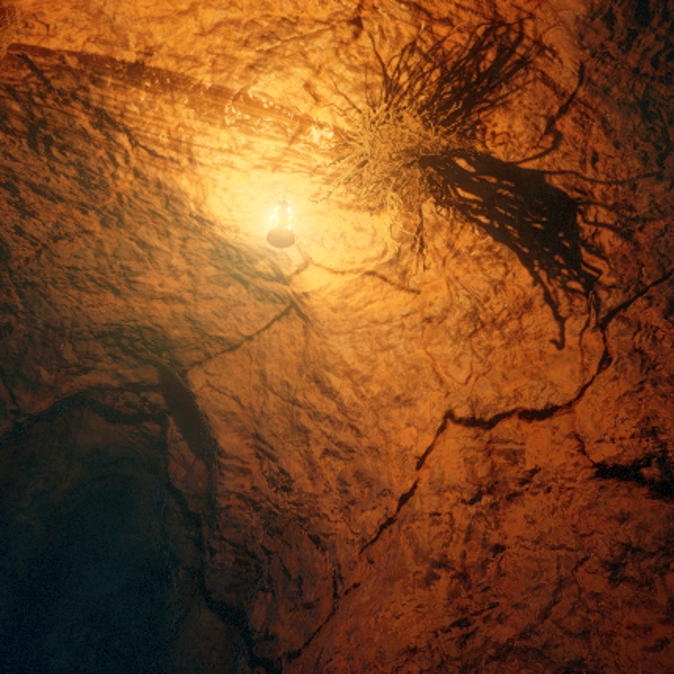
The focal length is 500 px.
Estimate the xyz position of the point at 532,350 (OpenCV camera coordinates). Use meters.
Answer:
(1.81, 0.12, 4.47)

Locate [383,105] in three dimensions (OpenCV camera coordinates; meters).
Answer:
(0.40, -1.97, 4.14)

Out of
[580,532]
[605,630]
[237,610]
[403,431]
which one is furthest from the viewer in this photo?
[237,610]

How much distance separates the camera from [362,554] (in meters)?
4.97

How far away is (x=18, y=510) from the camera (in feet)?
22.7

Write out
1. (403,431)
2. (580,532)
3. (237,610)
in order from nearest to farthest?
(580,532)
(403,431)
(237,610)

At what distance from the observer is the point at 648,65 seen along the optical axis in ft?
11.8

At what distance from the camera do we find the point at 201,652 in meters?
6.09

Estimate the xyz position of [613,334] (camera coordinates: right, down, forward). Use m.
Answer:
(2.25, -0.02, 3.84)

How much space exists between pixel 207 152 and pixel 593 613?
489 cm

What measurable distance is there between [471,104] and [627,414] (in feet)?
9.66

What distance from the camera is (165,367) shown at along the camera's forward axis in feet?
22.3

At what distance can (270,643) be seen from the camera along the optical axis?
5273 millimetres

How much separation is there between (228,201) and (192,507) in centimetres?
417

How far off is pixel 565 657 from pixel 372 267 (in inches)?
148

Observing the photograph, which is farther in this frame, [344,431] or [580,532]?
[344,431]

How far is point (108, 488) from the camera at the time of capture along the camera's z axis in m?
7.79

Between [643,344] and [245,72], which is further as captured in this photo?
[245,72]

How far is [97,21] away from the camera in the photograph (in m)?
3.91

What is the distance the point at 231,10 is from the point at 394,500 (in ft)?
14.7

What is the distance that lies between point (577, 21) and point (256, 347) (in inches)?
189

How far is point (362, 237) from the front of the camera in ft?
17.8
